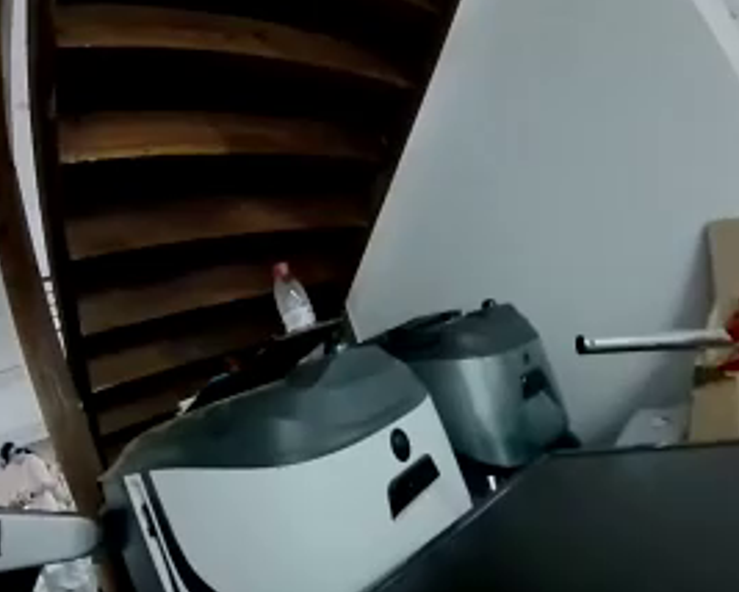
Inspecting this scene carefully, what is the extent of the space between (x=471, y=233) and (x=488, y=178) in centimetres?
20.9

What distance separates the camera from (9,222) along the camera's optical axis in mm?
1307

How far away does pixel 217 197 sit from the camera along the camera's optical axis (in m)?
1.42

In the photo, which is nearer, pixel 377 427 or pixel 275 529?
pixel 275 529

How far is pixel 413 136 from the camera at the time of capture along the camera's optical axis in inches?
68.55

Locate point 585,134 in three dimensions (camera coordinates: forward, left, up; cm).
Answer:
(137.0, -69.7, 54.3)

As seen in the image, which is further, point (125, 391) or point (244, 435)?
point (125, 391)

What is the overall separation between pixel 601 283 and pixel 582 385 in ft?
1.17

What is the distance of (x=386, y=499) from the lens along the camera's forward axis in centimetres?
54.8

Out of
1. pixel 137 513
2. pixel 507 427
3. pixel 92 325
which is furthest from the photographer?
pixel 92 325

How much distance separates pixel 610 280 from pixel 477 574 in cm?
129.3

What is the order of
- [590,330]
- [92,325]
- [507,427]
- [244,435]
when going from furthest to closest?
[590,330] → [92,325] → [507,427] → [244,435]

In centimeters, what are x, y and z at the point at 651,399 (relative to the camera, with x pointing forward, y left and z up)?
(129.6, -95.2, -28.3)

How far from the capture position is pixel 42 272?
1.43m

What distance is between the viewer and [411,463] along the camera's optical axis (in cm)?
62.2

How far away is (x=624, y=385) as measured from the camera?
1.35 meters

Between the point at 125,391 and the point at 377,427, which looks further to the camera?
the point at 125,391

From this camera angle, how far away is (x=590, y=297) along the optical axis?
141.5 centimetres

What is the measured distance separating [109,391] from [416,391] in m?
1.28

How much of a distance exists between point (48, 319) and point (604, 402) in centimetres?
206.4

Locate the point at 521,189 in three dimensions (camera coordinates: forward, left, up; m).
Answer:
(1.525, -0.530, 0.382)

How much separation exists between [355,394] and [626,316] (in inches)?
45.02

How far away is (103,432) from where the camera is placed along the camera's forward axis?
4.751 feet
